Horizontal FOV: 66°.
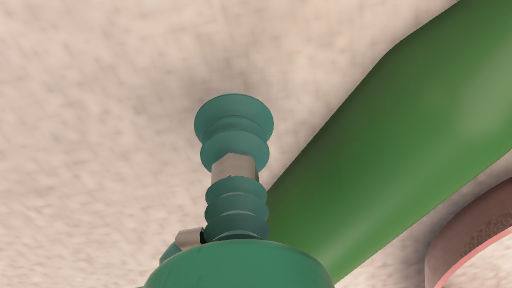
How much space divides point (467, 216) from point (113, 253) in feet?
0.572

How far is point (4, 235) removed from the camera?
0.187 m

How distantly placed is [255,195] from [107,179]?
9.0cm

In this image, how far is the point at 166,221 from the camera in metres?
0.187

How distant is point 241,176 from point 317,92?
0.185ft

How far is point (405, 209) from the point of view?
142mm

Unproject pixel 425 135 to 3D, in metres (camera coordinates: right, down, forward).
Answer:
(0.053, -0.003, 0.124)

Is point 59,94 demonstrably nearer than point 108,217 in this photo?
Yes

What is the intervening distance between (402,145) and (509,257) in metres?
0.155

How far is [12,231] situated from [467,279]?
0.254 metres

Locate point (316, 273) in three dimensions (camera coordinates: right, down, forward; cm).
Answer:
(1.1, 2.4, 7.3)

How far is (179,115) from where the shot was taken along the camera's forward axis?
14.5cm

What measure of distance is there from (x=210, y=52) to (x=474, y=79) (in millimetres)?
80

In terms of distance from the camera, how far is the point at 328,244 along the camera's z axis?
0.518ft

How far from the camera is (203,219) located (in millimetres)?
188

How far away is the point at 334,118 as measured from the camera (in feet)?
0.483

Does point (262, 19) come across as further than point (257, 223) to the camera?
Yes

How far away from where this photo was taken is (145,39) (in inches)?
4.89

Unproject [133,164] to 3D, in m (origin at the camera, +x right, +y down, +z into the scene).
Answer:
(-0.049, 0.008, 0.161)

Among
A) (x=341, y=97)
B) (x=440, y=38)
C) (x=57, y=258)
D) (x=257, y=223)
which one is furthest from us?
(x=57, y=258)

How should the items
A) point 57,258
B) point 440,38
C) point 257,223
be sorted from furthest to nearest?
point 57,258
point 440,38
point 257,223

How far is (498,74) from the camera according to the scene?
0.114m

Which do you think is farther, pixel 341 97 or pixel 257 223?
pixel 341 97
